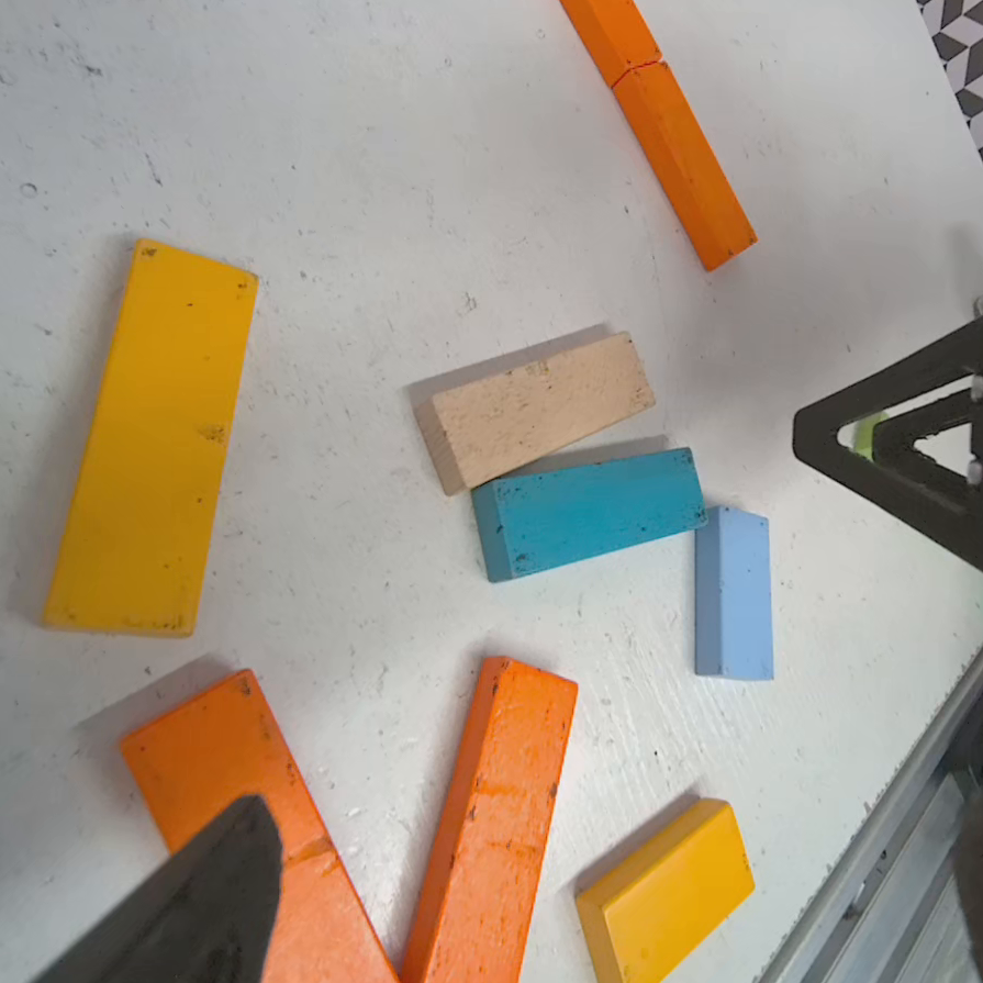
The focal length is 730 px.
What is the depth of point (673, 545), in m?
0.291
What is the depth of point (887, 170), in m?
0.487
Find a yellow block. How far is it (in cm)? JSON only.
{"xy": [131, 567], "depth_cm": 16.9}
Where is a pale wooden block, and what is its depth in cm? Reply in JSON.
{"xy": [512, 416], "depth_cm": 24.6}
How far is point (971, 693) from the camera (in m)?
0.379
